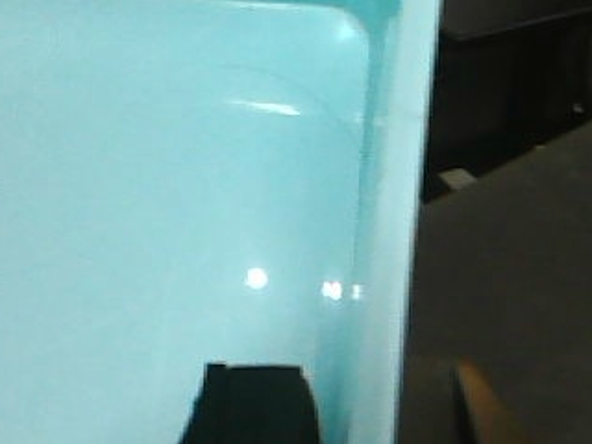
From where the picture was taken, point column 54, row 106 is about 0.212 metres away.
The distance from point column 222, row 185 to point column 17, row 245 is 0.047 metres.
The camera depth at point column 256, row 313 is 0.206 metres.
Point column 319, row 58 is at a depth of 0.224 metres.
From the viewpoint of this photo, point column 17, row 245 is 0.205 metres away.
Point column 211, row 165 has a depth from the camera of 0.212 metres.
